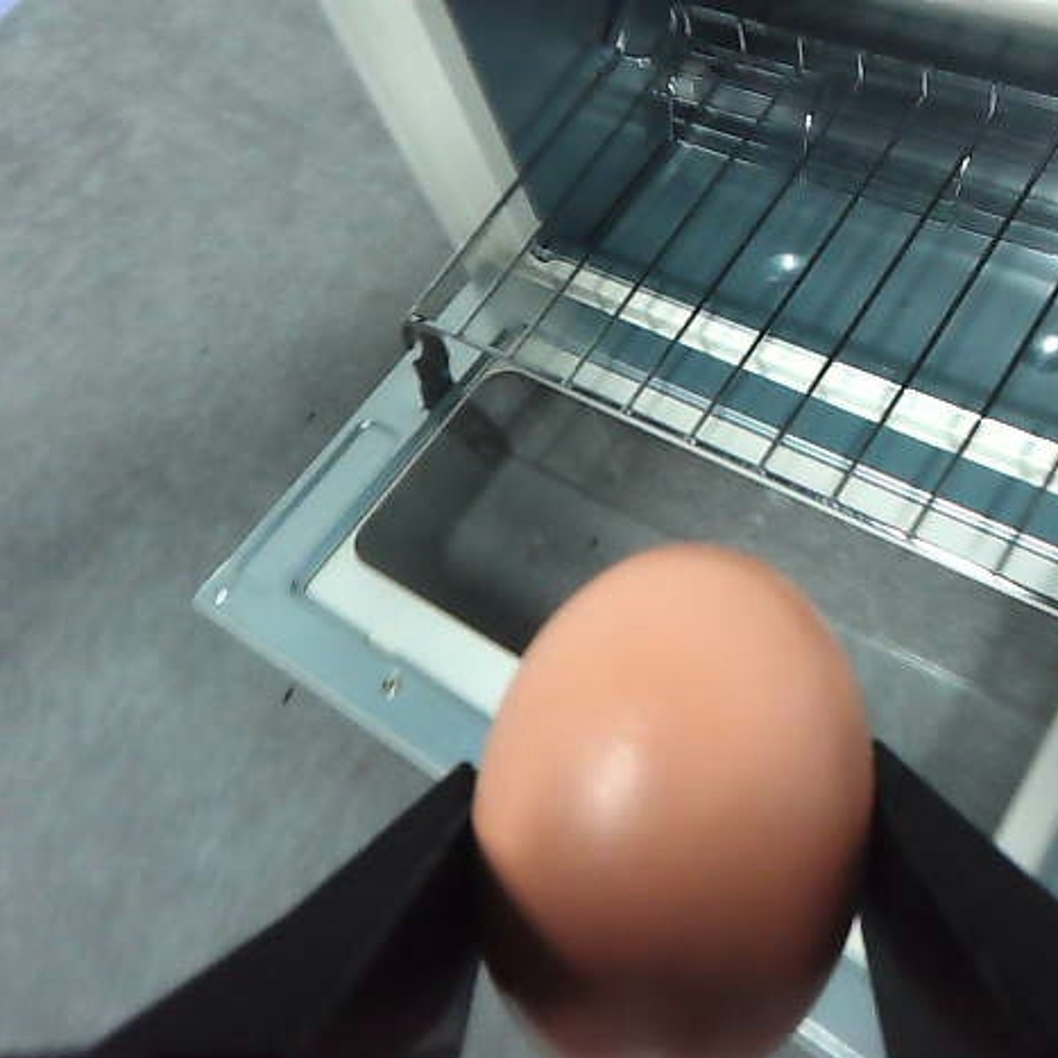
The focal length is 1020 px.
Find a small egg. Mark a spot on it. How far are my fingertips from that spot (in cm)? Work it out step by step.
Where the fingertips would meet: pixel (674, 785), depth ≈ 12.3 cm
Small egg: pixel (671, 794), depth ≈ 9.1 cm
Forward = object depth − fingertip depth = 9.1 − 12.3 = -3.2 cm
Right of the fingertips ≈ 0.0 cm
Down from the fingertips ≈ -0.7 cm
Total distance = √(forward² + right² + down²) = √((-3.2)² + 0.0² + (-0.7)²) = 3.3 cm
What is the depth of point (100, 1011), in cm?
32.9
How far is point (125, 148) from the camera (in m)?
0.55
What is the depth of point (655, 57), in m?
0.40
